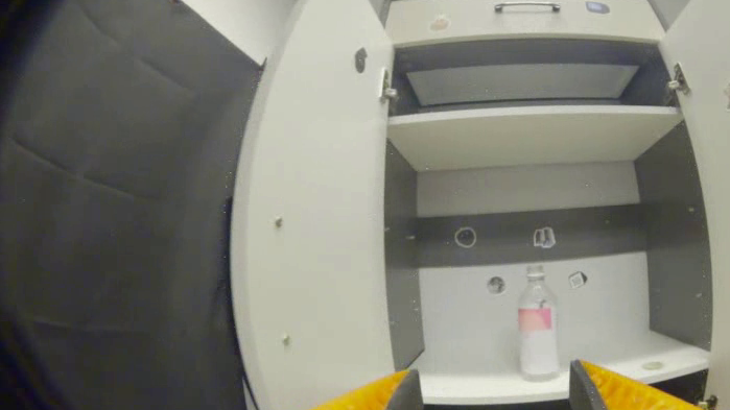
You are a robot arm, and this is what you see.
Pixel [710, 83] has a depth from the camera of 236mm.
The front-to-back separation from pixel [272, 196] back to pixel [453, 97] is 409mm.
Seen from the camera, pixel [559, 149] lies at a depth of 559mm.
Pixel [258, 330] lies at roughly 246mm from the camera.
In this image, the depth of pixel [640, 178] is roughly 536mm.
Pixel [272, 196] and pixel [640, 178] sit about 714mm from each other.
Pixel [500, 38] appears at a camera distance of 472mm.
